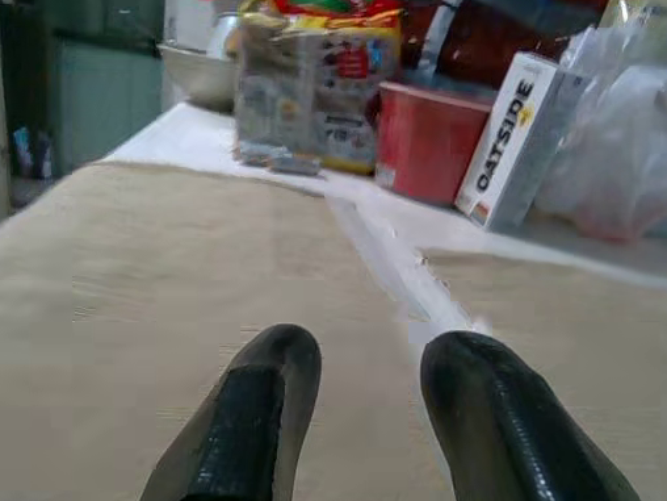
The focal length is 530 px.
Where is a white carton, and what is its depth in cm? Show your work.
Position in the image: (515, 137)
Endpoints: (483, 226), (554, 62)
Size in pixels = sqrt((554 - 483)^2 + (226 - 62)^2) = 179 px
Real size ≈ 11.9 cm
Distance = focal length * real size / size in pixels = 530 * 11.9 / 179 = 35.2 cm
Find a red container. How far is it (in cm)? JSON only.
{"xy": [431, 143], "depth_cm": 41.4}
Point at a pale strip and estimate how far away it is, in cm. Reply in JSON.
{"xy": [403, 275], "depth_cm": 27.4}
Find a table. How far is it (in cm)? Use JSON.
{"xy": [103, 326], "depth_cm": 17.4}
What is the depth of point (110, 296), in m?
0.19
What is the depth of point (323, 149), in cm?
48.7
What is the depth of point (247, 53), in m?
0.46
